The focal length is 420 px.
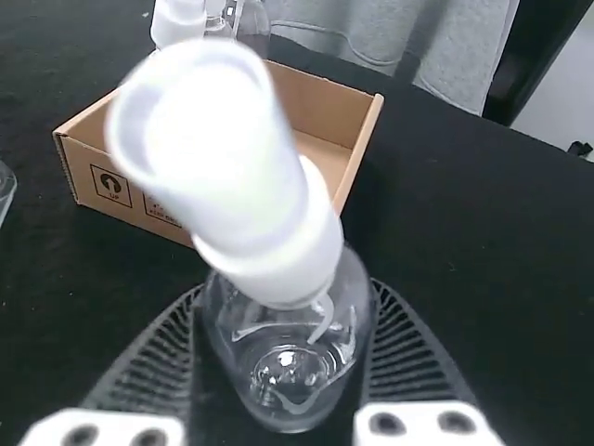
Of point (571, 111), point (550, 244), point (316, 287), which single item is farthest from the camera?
point (571, 111)

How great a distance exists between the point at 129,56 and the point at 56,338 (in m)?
0.26

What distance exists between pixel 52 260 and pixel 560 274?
0.31m

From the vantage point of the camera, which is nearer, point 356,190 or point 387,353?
point 387,353

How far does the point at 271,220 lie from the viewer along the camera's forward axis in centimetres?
6.9

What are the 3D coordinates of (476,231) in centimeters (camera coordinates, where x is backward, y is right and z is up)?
(-29.1, 12.7, -0.9)

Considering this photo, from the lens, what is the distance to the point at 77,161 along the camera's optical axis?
0.753ft

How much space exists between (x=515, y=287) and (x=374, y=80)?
0.24 meters

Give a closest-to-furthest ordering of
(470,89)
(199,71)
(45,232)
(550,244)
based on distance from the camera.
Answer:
1. (199,71)
2. (45,232)
3. (550,244)
4. (470,89)

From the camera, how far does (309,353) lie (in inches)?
4.05

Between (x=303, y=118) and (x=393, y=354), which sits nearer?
(x=393, y=354)

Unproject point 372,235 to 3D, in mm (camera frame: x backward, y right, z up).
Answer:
(-274, 52, -11)

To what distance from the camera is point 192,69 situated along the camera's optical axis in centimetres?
6.1

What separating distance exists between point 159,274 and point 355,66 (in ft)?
0.98

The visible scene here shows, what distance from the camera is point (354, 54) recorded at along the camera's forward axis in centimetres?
58.8

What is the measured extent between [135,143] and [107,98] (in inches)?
8.45

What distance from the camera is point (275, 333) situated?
0.332 ft

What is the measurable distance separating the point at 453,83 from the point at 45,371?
0.55m

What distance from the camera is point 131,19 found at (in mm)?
414

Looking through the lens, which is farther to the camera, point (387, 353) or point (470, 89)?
point (470, 89)

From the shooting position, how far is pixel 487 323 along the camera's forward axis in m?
0.24

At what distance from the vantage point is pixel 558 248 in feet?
0.96

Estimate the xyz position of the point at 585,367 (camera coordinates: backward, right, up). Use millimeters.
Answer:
(-234, 163, -83)
